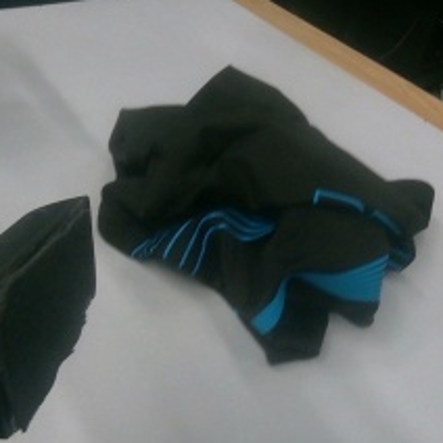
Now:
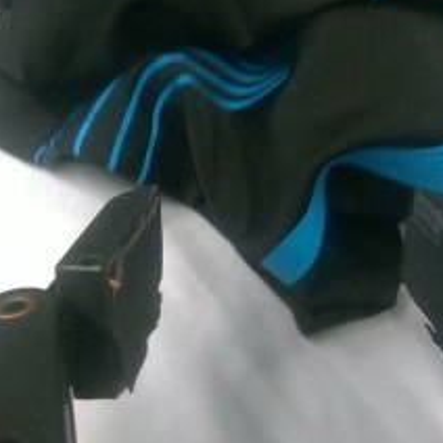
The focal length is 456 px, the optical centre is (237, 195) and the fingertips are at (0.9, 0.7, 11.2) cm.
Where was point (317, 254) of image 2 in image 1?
[277, 319]
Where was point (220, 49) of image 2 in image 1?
[242, 208]
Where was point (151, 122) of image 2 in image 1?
[202, 244]
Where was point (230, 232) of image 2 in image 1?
[236, 306]
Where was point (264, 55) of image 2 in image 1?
[263, 214]
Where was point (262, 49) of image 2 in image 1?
[262, 211]
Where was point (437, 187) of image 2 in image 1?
[340, 293]
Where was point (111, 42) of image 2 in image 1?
[191, 205]
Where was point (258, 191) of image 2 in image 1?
[252, 285]
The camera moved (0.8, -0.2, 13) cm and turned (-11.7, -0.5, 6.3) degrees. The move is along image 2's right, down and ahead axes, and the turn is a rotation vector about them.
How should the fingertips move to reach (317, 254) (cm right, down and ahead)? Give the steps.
In image 1: (277, 319)
Lens distortion: small
Without the rotation = (277, 319) rotated by (11.7, 0.5, -6.3) degrees = (288, 218)
Disparity in y = 218 − 254 = -36 px
Pixels from centre = 218 − 195 = 23 px
Depth = (focal length × move down − pixels from centre × move ahead) / disparity = (456 × (-0.2) − 23 × 13) / (-36) = (-91.2 − 299) / (-36) = -390.2 / (-36) = 10.8 cm
Right of the camera = (x − centre x) × depth / focal length = (317 − 237) × 10.8 / 456 = 1.9 cm
Down from the camera = (y − centre y) × depth / focal length = (254 − 195) × 10.8 / 456 = 1.4 cm
From the fingertips = (right, down, depth) − fingertips = (1.9, 1.4, 10.8) − (0.9, 0.7, 11.2) = (1.0, 0.7, -0.4) cm
Would the fingertips close on that exact spot? yes
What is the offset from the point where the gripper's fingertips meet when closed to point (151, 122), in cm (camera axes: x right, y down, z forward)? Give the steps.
In image 1: (202, 244)
Lens distortion: small
Without the rotation = (202, 244) rotated by (11.7, 0.5, -6.3) degrees = (207, 154)
Disparity in x = 207 − 151 = 56 px
Pixels from centre = 207 − 237 = -30 px
Depth = (focal length × move right − pixels from centre × move ahead) / disparity = (456 × 0.8 − (-30) × 13) / 56 = (364.8 − (-390)) / 56 = 754.8 / 56 = 13.5 cm
Right of the camera = (x − centre x) × depth / focal length = (151 − 237) × 13.5 / 456 = -2.5 cm
Down from the camera = (y − centre y) × depth / focal length = (122 − 195) × 13.5 / 456 = -2.2 cm
From the fingertips = (right, down, depth) − fingertips = (-2.5, -2.2, 13.5) − (0.9, 0.7, 11.2) = (-3.4, -2.9, 2.3) cm
Would the fingertips close on that exact spot? no
